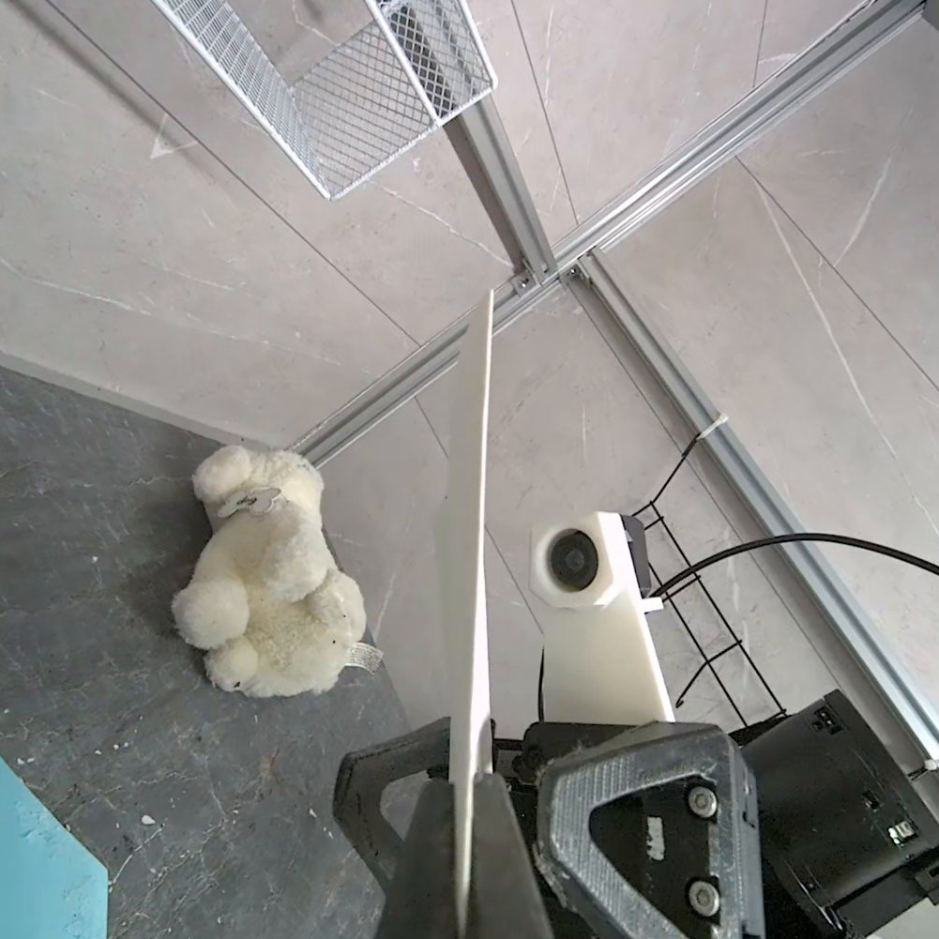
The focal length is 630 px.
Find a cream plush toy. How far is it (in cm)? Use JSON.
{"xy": [267, 606], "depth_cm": 50.8}
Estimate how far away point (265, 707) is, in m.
0.54
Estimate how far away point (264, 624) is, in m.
0.51
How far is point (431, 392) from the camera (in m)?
0.88
